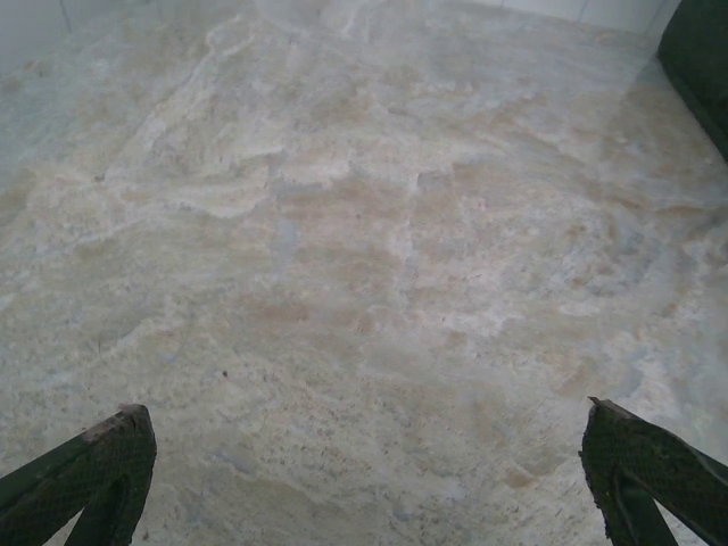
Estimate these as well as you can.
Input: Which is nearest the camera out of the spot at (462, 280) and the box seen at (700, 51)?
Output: spot at (462, 280)
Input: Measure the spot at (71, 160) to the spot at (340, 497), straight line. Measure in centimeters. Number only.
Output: 18.9
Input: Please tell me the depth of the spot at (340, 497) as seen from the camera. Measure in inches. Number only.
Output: 4.9
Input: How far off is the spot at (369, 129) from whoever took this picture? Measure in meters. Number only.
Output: 0.248
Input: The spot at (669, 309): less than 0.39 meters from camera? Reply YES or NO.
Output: YES
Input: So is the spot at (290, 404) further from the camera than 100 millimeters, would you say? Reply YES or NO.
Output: YES
